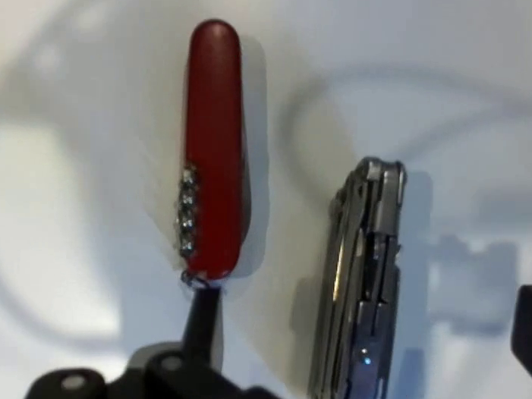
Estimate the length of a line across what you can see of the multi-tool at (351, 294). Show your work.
True size ≈ 2.9 cm
Endpoints: (321, 291), (397, 300)
Size in pixels = √((397 − 321)² + (300 − 291)²) = 77 px
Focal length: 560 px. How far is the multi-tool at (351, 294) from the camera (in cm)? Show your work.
Depth = focal length × true size ÷ size in pixels = 560 × 2.9 ÷ 77 = 21.1 cm
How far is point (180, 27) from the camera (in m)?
0.206
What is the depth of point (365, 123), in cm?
21.8
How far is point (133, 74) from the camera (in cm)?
20.4
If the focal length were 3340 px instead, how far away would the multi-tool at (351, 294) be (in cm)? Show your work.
Depth = focal length × true size ÷ size in pixels = 3340 × 2.9 ÷ 77 = 125.8 cm
